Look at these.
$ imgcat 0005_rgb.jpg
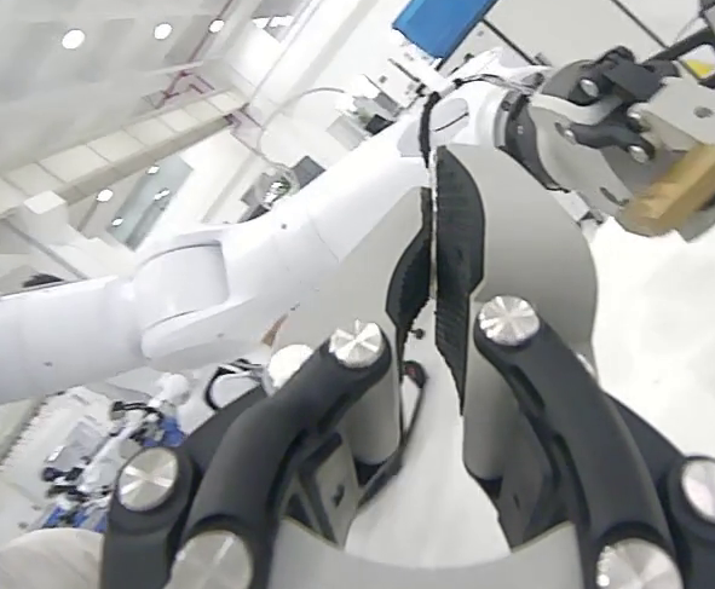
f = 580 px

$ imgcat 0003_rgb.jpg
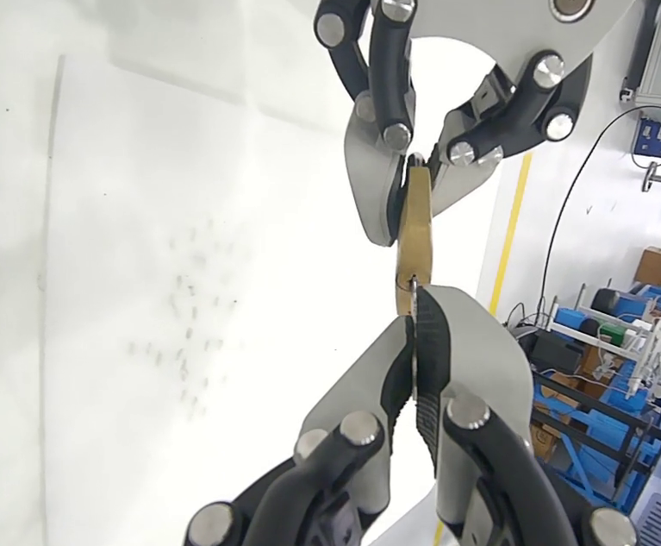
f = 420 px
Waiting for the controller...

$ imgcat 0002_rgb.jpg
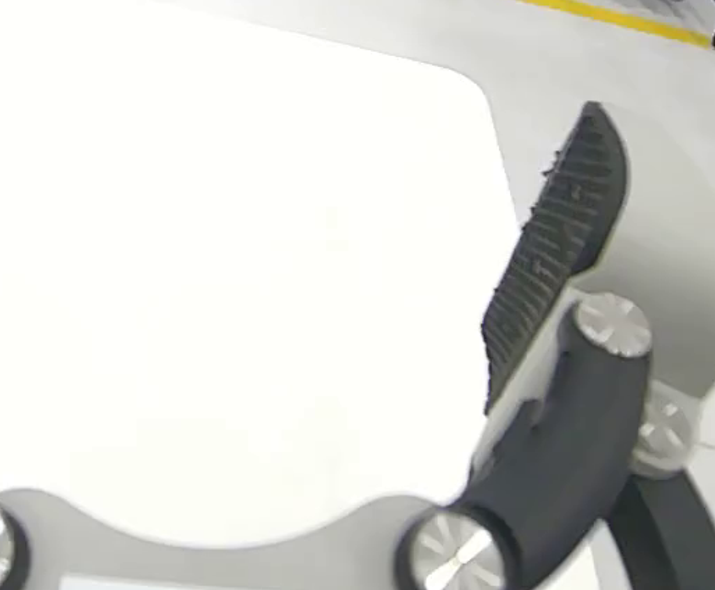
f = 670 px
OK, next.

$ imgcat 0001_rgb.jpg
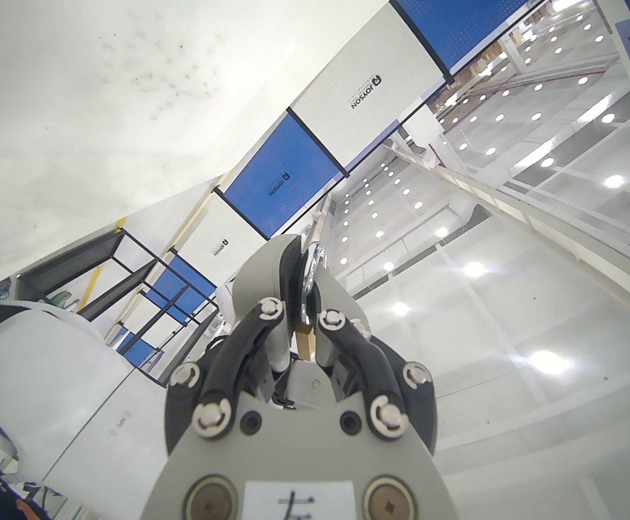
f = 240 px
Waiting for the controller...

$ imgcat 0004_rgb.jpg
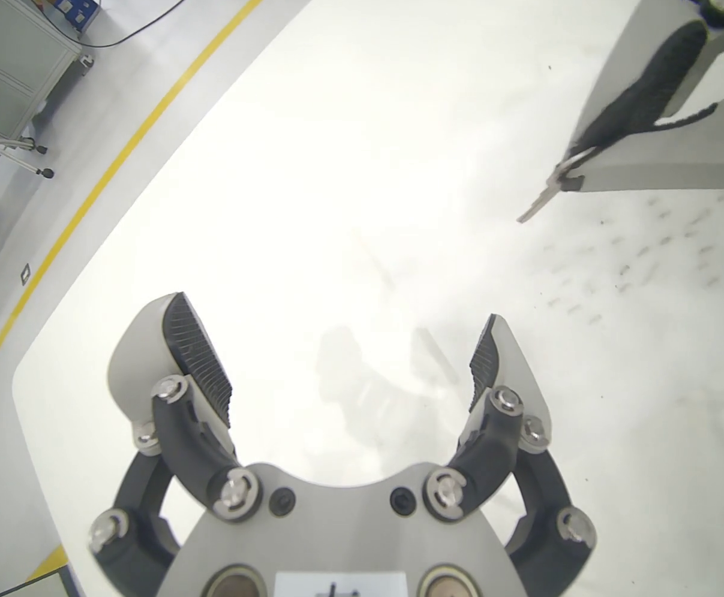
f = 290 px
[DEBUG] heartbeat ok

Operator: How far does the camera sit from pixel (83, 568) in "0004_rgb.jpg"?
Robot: Measured from the camera, pixel (83, 568) in "0004_rgb.jpg" is 0.25 metres away.
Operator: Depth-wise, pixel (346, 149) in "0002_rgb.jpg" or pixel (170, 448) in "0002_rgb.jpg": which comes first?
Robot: Pixel (346, 149) in "0002_rgb.jpg" and pixel (170, 448) in "0002_rgb.jpg" differ in depth, and the closer of them is pixel (170, 448) in "0002_rgb.jpg".
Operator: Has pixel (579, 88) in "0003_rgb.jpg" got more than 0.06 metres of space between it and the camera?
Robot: Yes
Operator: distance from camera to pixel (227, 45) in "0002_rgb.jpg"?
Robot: In camera coordinates, pixel (227, 45) in "0002_rgb.jpg" has a depth of 0.45 metres.
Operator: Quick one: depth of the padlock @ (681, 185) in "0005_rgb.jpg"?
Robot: The scene depth at the padlock @ (681, 185) in "0005_rgb.jpg" is 0.18 metres.
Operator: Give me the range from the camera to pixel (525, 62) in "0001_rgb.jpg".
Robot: From the lens, pixel (525, 62) in "0001_rgb.jpg" is about 7.76 metres away.
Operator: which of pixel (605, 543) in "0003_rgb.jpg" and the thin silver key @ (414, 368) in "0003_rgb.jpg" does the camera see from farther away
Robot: Out of pixel (605, 543) in "0003_rgb.jpg" and the thin silver key @ (414, 368) in "0003_rgb.jpg", the one further from the camera is the thin silver key @ (414, 368) in "0003_rgb.jpg".
